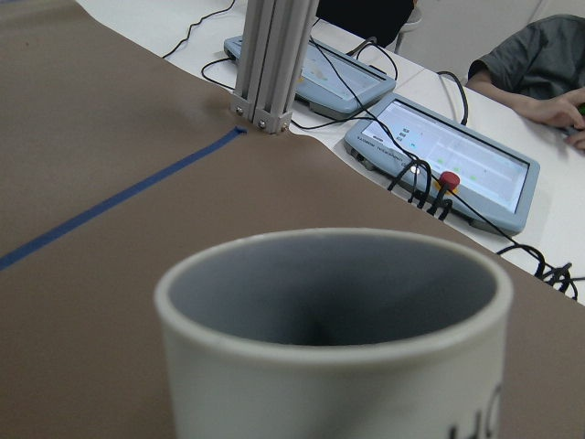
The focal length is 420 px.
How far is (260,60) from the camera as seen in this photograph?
436 mm

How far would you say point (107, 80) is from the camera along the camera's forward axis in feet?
1.599

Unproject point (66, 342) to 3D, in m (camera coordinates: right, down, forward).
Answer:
(-0.142, 0.078, 0.263)

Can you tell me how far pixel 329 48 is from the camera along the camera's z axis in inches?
35.38

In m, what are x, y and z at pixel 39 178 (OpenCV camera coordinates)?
(-0.214, -0.033, 0.356)

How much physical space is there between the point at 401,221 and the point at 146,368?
0.274 m

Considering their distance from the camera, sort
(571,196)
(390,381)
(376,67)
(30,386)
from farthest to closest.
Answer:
(376,67), (571,196), (30,386), (390,381)

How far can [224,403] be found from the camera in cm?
8.2

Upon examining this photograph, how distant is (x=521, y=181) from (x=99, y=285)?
648 mm

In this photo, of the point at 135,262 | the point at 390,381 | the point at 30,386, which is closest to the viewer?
the point at 390,381

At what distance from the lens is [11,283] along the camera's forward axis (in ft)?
0.927

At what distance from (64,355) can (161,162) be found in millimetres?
203

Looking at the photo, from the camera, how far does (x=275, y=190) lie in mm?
416

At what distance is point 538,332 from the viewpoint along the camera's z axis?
362 millimetres

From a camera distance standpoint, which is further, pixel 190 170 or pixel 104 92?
pixel 104 92

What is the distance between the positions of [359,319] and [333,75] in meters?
0.737

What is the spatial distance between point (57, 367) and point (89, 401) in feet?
0.100

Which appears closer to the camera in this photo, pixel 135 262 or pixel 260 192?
pixel 135 262

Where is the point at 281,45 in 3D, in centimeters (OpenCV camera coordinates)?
(-1.2, -17.0, 41.5)

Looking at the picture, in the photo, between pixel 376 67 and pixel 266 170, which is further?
pixel 376 67

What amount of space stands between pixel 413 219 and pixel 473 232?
20.5cm

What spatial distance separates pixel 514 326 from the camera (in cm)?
36.1

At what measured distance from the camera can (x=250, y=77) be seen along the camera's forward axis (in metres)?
0.454
